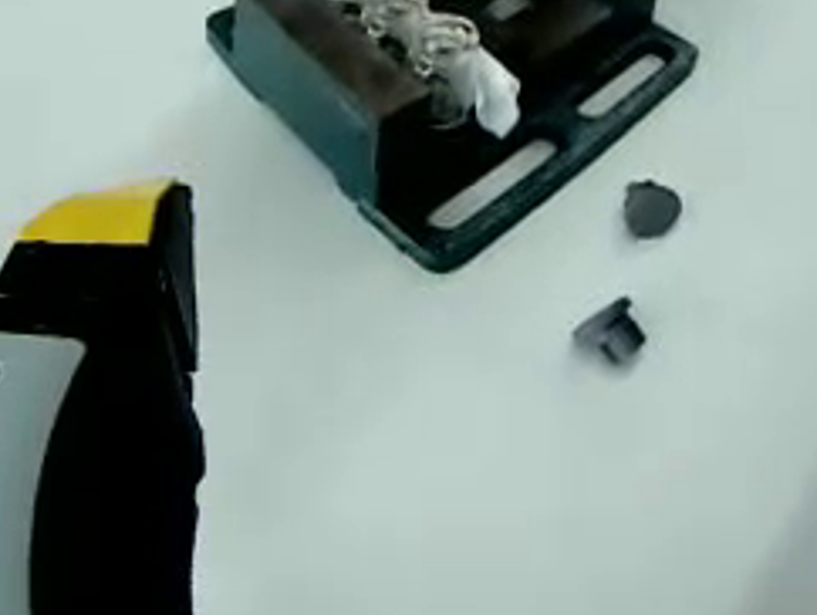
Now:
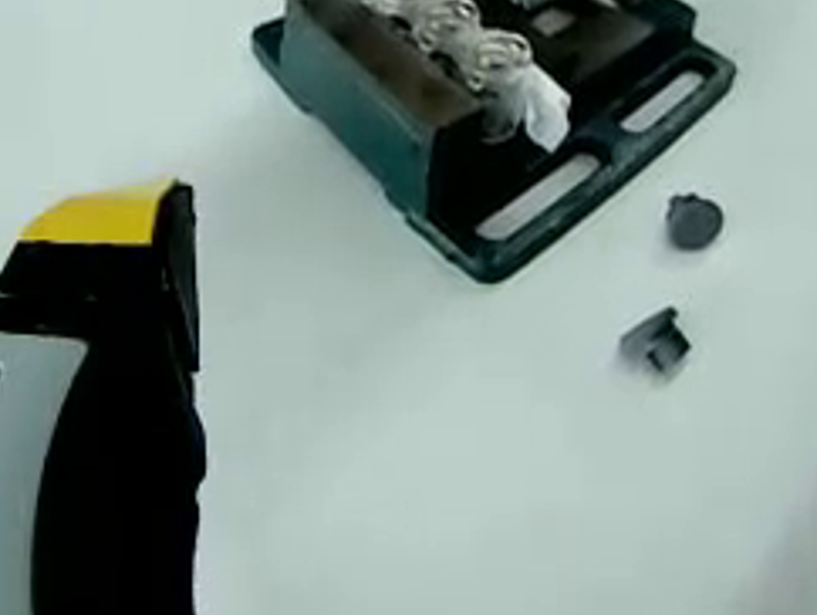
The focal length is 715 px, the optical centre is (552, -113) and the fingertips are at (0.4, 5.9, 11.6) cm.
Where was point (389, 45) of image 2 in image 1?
[338, 31]
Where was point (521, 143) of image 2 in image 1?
[472, 129]
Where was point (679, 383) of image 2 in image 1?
[638, 376]
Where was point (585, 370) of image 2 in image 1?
[540, 362]
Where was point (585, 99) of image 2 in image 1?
[542, 84]
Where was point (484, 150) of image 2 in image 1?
[434, 137]
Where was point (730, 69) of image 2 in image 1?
[692, 53]
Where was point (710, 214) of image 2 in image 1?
[667, 201]
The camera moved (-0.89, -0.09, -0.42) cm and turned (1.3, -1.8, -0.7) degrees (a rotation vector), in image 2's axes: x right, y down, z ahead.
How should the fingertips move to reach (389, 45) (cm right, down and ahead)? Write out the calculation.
Match in image 1: (338, 31)
Lens distortion: too large to triangulate
Estimated depth ≈ 21.1 cm
Right of the camera ≈ -5.0 cm
Down from the camera ≈ 4.8 cm
Offset = (right, down, depth) - fingertips = (-5.0, 4.8, 21.1) - (0.4, 5.9, 11.6) = (-5.4, -1.1, 9.5) cm
Between the fingers? no
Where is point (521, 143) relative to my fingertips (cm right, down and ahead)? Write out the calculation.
Match in image 1: (472, 129)
Lens distortion: too large to triangulate
Estimated depth ≈ 21.6 cm
Right of the camera ≈ -1.0 cm
Down from the camera ≈ 8.1 cm
Offset = (right, down, depth) - fingertips = (-1.0, 8.1, 21.6) - (0.4, 5.9, 11.6) = (-1.4, 2.2, 10.0) cm
Between the fingers? no
